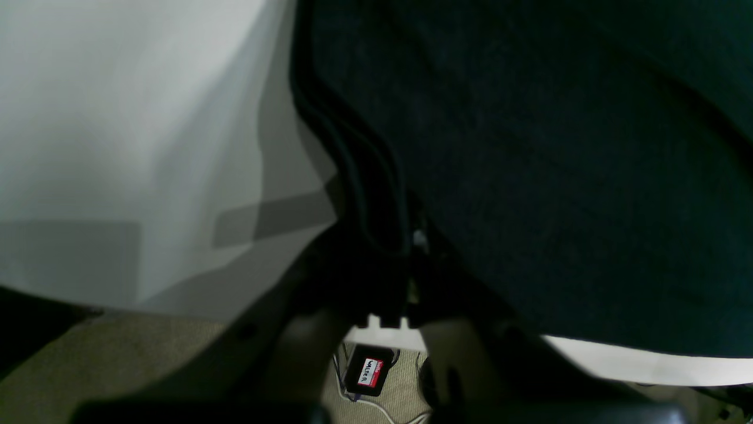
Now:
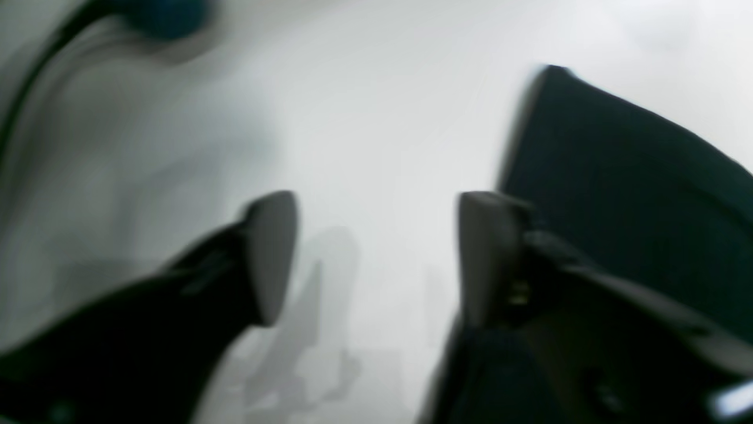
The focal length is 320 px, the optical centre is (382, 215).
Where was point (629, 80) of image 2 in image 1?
out of view
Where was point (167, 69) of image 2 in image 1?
out of view
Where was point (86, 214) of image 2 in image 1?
out of view
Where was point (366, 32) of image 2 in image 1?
out of view
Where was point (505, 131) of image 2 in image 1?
out of view
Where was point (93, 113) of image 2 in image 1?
out of view
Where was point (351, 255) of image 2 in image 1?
out of view
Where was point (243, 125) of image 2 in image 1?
out of view
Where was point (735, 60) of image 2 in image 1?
out of view
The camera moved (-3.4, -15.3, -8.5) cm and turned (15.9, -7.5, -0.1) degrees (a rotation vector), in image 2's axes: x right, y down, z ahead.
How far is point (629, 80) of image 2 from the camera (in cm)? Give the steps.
Match in image 1: out of view, so can't triangulate
Depth ≈ 24.6 cm
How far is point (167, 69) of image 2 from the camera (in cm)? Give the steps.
Match in image 1: out of view, so can't triangulate
Depth ≈ 19.6 cm
